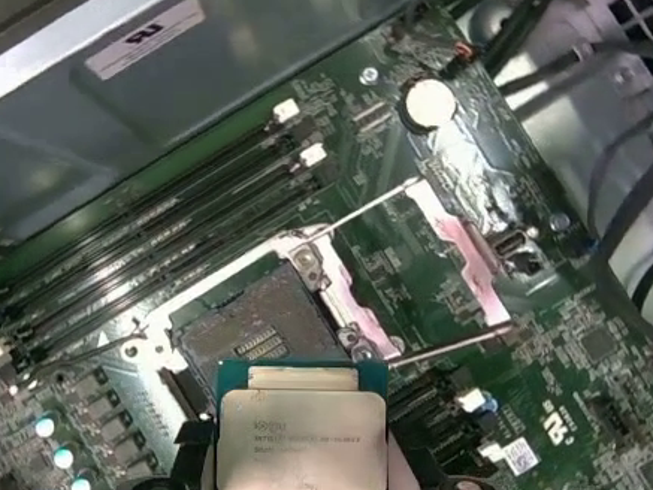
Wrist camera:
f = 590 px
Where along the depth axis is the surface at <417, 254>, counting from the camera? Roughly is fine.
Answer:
26 cm
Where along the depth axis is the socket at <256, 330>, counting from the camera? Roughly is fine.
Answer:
25 cm
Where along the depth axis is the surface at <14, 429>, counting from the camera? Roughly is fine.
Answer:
24 cm
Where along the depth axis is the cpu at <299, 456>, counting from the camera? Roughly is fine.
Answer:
15 cm
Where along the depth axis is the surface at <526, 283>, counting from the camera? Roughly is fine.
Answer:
26 cm
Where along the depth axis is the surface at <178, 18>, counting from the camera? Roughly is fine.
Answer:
14 cm
